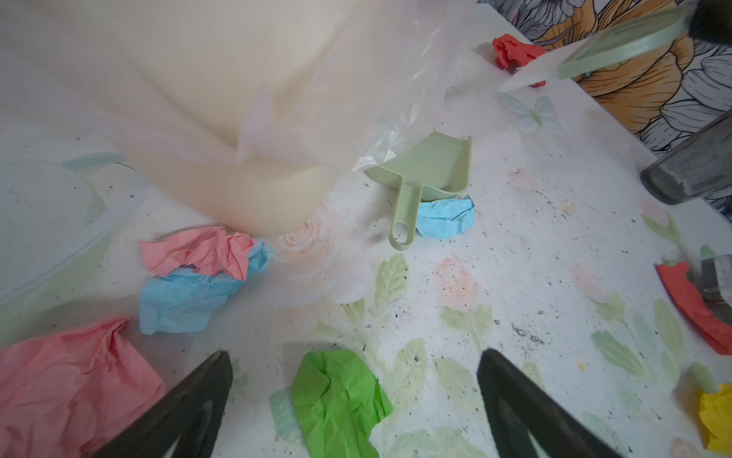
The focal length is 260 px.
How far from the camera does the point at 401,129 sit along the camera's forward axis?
104 mm

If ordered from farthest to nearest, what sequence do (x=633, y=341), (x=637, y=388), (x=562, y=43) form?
(x=562, y=43)
(x=633, y=341)
(x=637, y=388)

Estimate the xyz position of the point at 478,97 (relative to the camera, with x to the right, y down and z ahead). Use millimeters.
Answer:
(183, -174, 389)

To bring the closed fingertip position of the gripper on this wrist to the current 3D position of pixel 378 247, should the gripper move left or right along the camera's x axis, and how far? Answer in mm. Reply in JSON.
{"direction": "right", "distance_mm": 20}

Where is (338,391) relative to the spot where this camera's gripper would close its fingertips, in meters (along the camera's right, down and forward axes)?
(-0.012, 0.055, 0.076)

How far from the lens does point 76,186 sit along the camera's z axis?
0.706 ft

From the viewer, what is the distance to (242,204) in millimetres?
167

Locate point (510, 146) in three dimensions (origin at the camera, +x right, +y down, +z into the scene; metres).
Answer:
(0.210, -0.094, 0.351)

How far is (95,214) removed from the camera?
20.8 centimetres

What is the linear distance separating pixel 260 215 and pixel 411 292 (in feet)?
0.463

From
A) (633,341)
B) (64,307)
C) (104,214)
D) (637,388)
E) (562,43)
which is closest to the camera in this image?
(64,307)

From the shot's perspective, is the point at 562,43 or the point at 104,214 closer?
the point at 104,214

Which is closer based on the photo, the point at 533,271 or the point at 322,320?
the point at 322,320

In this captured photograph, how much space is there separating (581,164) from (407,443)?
40.4cm

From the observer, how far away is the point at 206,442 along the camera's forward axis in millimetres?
82

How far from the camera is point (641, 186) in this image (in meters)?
0.369

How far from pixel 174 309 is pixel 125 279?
52 millimetres

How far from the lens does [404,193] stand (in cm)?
25.4

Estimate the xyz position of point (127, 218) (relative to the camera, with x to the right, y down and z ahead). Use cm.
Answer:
(-18.9, -0.1, 21.2)

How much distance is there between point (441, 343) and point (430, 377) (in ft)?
0.087

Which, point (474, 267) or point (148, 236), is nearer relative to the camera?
point (148, 236)

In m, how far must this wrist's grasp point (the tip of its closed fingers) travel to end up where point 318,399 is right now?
0.100

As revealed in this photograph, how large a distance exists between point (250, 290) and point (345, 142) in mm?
162

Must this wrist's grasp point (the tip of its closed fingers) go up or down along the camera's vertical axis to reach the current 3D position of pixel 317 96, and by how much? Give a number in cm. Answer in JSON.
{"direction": "up", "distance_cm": 8.3}

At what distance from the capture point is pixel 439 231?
24.8 centimetres

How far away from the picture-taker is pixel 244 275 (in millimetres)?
178

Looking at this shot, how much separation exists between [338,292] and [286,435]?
3.74 inches
